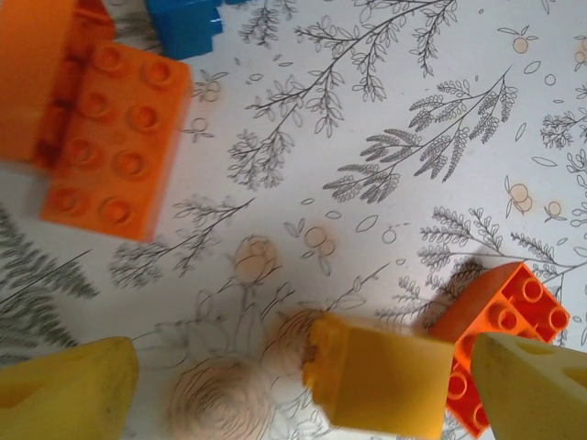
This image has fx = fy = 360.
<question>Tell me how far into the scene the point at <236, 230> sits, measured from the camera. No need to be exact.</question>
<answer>Close to 14 cm.</answer>
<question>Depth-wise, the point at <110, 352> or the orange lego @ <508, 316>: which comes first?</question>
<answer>The point at <110, 352> is nearer.</answer>
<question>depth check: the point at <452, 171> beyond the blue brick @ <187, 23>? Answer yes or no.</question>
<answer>yes</answer>
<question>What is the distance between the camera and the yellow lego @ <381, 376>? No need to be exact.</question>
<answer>Roughly 11 cm.</answer>
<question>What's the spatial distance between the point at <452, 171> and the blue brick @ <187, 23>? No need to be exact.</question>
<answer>It comes to 12 cm.</answer>
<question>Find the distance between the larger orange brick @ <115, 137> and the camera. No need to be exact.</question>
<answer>Roughly 12 cm.</answer>
